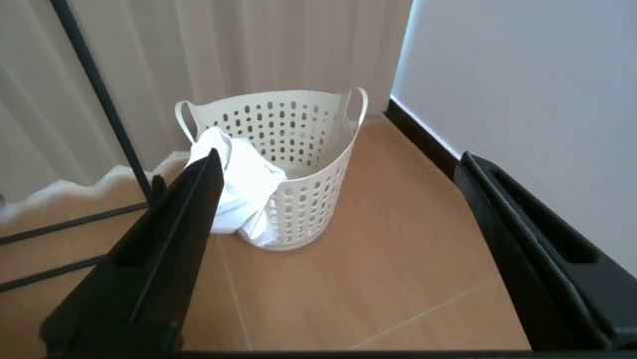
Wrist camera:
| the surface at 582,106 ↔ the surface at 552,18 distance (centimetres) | 23 |
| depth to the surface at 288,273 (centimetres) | 88 |
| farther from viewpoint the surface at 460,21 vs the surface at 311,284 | surface at 460,21 |
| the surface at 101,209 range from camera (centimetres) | 101 |
